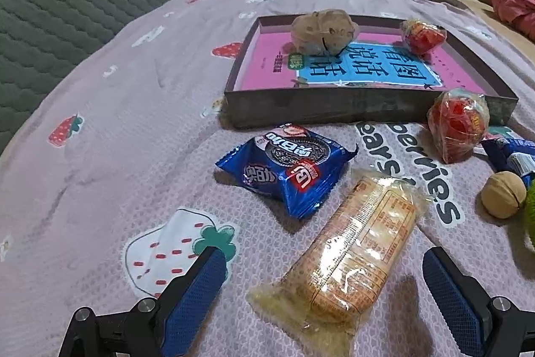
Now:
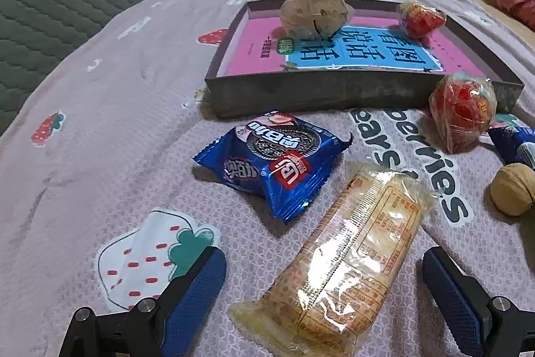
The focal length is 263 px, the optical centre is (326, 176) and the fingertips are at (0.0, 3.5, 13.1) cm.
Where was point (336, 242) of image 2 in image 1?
[343, 235]
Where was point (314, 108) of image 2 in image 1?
[323, 121]
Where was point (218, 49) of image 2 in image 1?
[234, 63]
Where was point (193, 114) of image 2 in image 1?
[212, 123]
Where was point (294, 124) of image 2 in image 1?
[306, 136]
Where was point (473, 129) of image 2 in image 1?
[467, 141]
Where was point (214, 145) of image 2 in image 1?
[235, 152]
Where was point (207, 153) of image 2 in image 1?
[229, 159]
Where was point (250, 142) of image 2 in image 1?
[268, 150]
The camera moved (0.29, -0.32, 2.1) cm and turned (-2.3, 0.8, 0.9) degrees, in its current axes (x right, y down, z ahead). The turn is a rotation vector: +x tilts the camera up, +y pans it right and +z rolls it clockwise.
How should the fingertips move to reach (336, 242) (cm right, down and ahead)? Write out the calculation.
In image 1: (343, 235)
Lens distortion: small
With the camera's turn undone = (343, 235) rotated by (2.3, -0.8, -0.9) degrees = (340, 224)
Shift in y = 224 - 242 = -18 px
Pixels from centre = 224 - 176 = 48 px
Depth = (focal length * move down - pixels from centre * move ahead) / shift = (263 * (-0.32) - 48 * 2.1) / (-18) = (-84.16 - 100.8) / (-18) = -184.96 / (-18) = 10.3 cm
Right of the camera = (x - centre x) * depth / focal length = (336 - 326) * 10.3 / 263 = 0.4 cm
Down from the camera = (y - centre y) * depth / focal length = (242 - 176) * 10.3 / 263 = 2.6 cm
From the fingertips = (right, down, depth) - fingertips = (0.4, 2.6, 10.3) - (0.0, 3.5, 13.1) = (0.4, -0.9, -2.8) cm
Between the fingers? maybe
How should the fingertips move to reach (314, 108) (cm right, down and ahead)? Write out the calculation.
In image 1: (323, 121)
Lens distortion: small
With the camera's turn undone = (323, 121) rotated by (2.3, -0.8, -0.9) degrees = (318, 110)
Shift in x = 318 - 314 = 4 px, too small to triangulate
Estimated depth: about 20.3 cm
Right of the camera: about -1.0 cm
Down from the camera: about -5.4 cm
From the fingertips = (right, down, depth) - fingertips = (-1.0, -5.4, 20.3) - (0.0, 3.5, 13.1) = (-1.0, -8.9, 7.2) cm
Between the fingers? no
